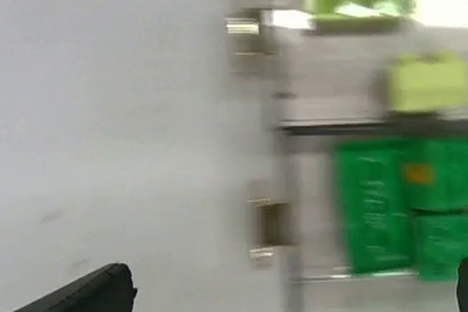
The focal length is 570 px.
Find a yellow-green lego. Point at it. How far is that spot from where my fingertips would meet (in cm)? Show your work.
Where the fingertips would meet: pixel (293, 273), depth ≈ 14.9 cm
Yellow-green lego: pixel (427, 85), depth ≈ 23.6 cm
Ahead = object depth − fingertip depth = 23.6 − 14.9 = 8.7 cm
Right of the fingertips ≈ 5.3 cm
Down from the fingertips ≈ -6.7 cm
Straight-line distance = √(ahead² + right² + down²) = √(8.7² + 5.3² + (-6.7)²) = 12.2 cm
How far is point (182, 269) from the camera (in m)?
0.28
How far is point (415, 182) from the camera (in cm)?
25.7
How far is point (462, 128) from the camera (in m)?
0.27
